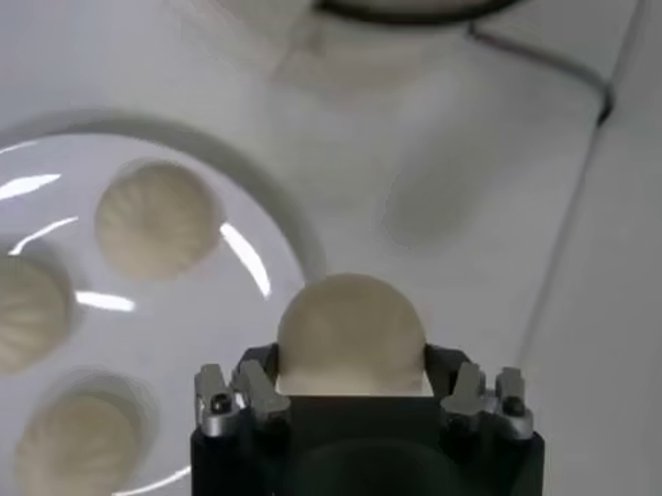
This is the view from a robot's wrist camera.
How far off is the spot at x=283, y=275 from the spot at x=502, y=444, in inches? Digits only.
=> 8.9
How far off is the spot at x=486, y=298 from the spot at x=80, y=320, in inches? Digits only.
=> 13.2
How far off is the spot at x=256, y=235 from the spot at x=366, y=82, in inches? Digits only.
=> 6.3
